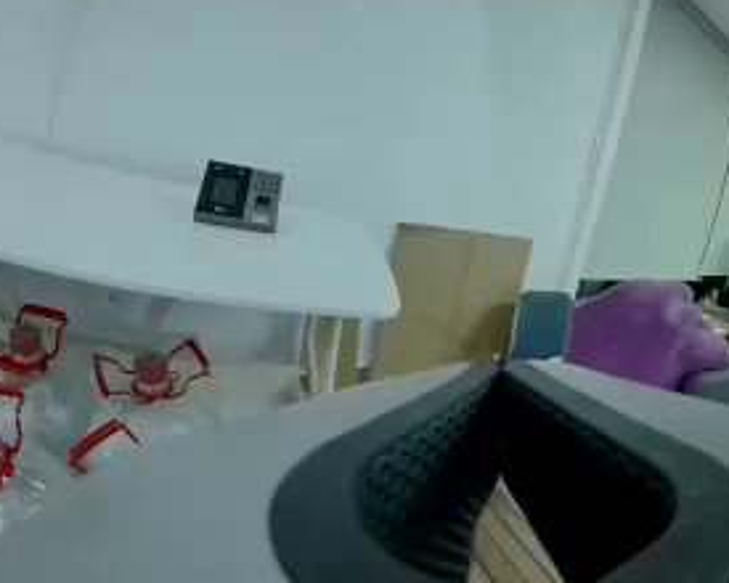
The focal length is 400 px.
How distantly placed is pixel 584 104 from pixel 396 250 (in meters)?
1.044

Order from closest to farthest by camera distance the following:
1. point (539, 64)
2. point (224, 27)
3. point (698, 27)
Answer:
point (224, 27), point (539, 64), point (698, 27)

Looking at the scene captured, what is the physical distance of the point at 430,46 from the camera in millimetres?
1128

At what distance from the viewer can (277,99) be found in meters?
1.088

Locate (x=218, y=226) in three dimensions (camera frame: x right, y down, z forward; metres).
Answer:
(-0.278, -0.113, 0.776)

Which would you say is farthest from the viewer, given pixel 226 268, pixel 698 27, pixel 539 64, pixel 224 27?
pixel 698 27

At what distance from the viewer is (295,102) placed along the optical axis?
1.103 m

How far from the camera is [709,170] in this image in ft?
7.037

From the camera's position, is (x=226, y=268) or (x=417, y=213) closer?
(x=226, y=268)

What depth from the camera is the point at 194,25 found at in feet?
3.090

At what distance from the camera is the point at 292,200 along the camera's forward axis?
122.6 cm

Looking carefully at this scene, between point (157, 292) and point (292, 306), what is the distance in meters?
0.170

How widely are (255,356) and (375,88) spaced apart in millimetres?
860

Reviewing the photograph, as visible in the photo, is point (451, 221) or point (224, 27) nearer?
point (224, 27)

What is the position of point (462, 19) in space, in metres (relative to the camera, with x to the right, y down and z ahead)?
(0.286, -0.906, 1.110)

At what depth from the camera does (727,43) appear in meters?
1.717

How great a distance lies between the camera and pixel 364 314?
581 millimetres

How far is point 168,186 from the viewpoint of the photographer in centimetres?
96.9

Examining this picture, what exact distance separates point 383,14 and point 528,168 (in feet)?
2.701

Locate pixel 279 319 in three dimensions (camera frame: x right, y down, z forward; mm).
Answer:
(-234, 79, 1175)

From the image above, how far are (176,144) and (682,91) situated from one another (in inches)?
107.03

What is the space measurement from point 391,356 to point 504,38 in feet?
4.144

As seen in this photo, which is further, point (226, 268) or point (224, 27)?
point (224, 27)
